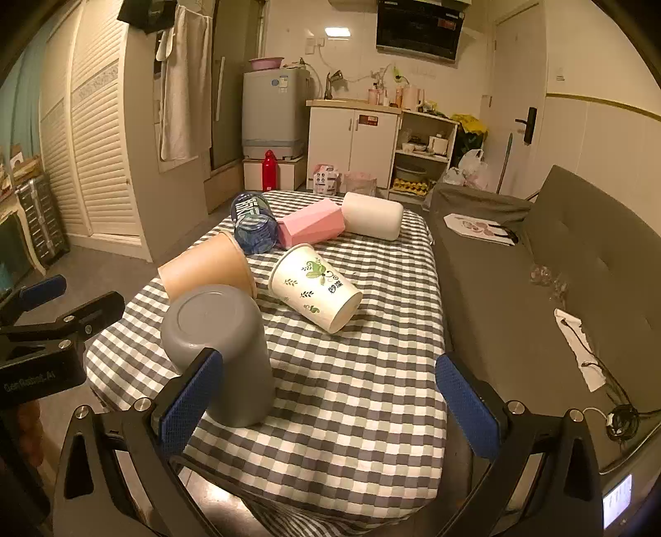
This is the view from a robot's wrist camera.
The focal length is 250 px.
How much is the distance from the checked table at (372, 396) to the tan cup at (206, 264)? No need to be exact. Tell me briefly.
Somewhere around 199 mm.
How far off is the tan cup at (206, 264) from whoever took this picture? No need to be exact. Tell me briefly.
230 mm or so.
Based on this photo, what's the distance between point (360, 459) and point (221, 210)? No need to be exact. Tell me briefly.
1895 mm
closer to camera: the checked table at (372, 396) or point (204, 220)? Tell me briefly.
the checked table at (372, 396)
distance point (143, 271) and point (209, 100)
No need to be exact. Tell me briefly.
The distance is about 1128 mm.
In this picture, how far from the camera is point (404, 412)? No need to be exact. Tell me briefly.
The depth is 193 mm.
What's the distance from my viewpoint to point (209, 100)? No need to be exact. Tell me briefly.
About 1210 mm.
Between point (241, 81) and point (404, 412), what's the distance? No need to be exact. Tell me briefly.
roughly 2362 mm
